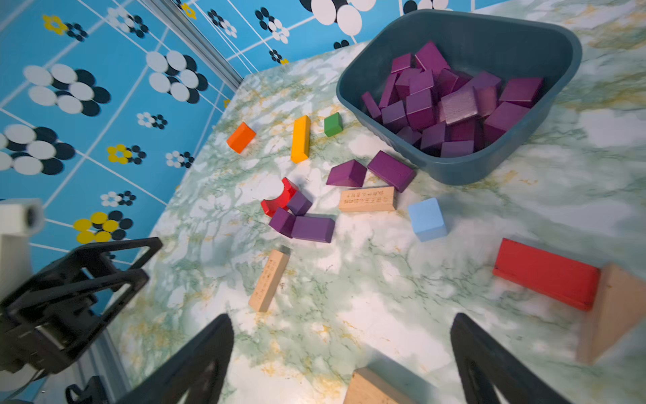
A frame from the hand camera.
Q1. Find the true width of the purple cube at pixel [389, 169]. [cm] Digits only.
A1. 2.9

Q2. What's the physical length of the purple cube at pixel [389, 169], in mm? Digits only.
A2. 58

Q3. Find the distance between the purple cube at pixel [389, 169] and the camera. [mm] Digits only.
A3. 286

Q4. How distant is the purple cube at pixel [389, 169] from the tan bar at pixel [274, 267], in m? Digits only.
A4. 0.195

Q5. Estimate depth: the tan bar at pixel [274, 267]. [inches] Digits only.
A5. 12.1

